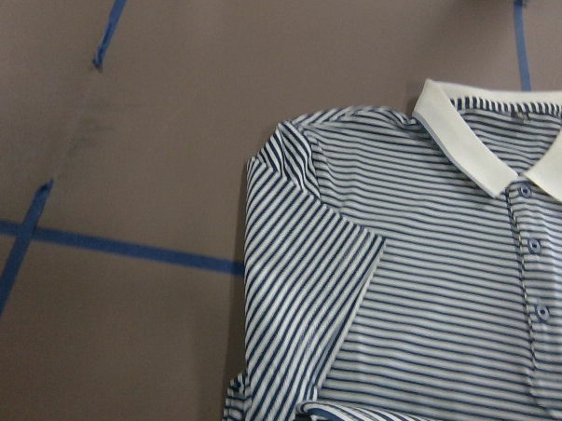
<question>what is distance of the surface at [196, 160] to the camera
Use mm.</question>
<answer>352 mm</answer>
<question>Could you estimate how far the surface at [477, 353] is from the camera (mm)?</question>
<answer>311 mm</answer>
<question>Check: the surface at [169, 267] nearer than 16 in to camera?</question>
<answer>yes</answer>
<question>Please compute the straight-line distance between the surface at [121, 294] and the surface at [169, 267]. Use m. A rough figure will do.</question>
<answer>0.04 m</answer>
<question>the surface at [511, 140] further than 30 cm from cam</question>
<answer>yes</answer>
